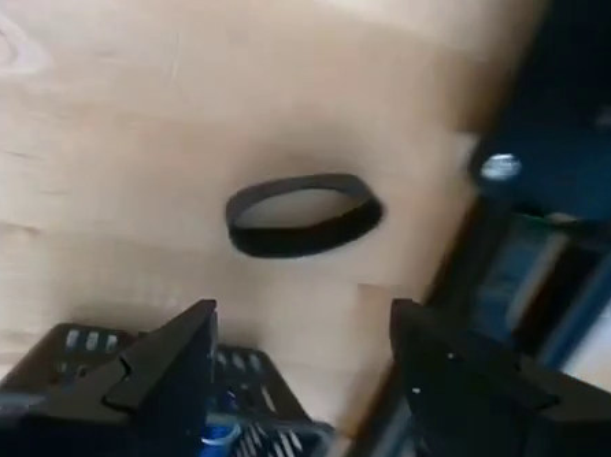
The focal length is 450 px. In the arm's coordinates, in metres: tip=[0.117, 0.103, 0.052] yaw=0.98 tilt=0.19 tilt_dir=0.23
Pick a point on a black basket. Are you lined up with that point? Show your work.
Black basket: pixel (274, 424)
Spot straight below the gripper: (272, 213)
Offset right in the image ≈ -0.007 m
Offset up in the image ≈ -0.050 m
Image right, in the arm's axes = (cos(yaw), sin(yaw)) = (cos(0.98), sin(0.98)) = (0.557, 0.830)
Image up, in the arm's axes = (-sin(yaw), cos(yaw)) = (-0.830, 0.557)
Move = offset right · image right + offset up · image up = -0.007 · (0.557, 0.830) + (-0.050) · (-0.830, 0.557) = (0.038, -0.034) m
New position = tip + move = (0.117, 0.103) + (0.038, -0.034) = (0.155, 0.069) m
Distance to move = √(0.038² + (-0.034)²) = 0.051 m
Lined up (within 0.02 m)? 0.051 ≥ 0.02, so no
